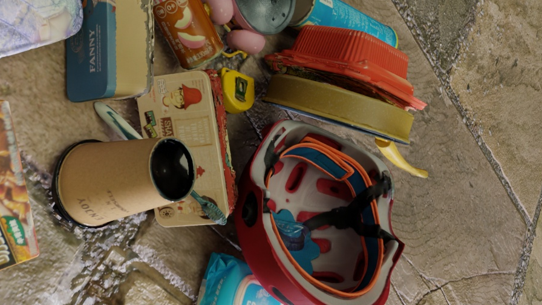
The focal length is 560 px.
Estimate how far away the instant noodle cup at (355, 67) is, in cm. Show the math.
Opposite edges: (264, 59), (426, 105)
Real span across the view ≈ 22.9 cm
Span in pixels = √((426 - 264)² + (105 - 59)²) = 168 px
Distance from the camera = focal length · real span / span in pixels = 560 · 22.9 / 168 = 76.3 cm
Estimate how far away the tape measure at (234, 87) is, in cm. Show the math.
Opposite edges: (234, 70), (234, 114)
Real span across the view ≈ 5.7 cm
Span in pixels = 114 - 70 = 44 px
Distance from the camera = focal length · real span / span in pixels = 560 · 5.7 / 44 = 72.5 cm
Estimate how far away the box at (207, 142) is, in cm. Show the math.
Opposite edges: (176, 73), (198, 225)
Real span across the view ≈ 17.5 cm
Span in pixels = √((198 - 176)² + (225 - 73)²) = 154 px
Distance from the camera = focal length · real span / span in pixels = 560 · 17.5 / 154 = 63.6 cm
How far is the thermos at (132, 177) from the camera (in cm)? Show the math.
Opposite edges: (52, 184), (194, 180)
Real span across the view ≈ 14.1 cm
Span in pixels = √((194 - 52)² + (184 - 180)²) = 142 px
Distance from the camera = focal length · real span / span in pixels = 560 · 14.1 / 142 = 55.6 cm
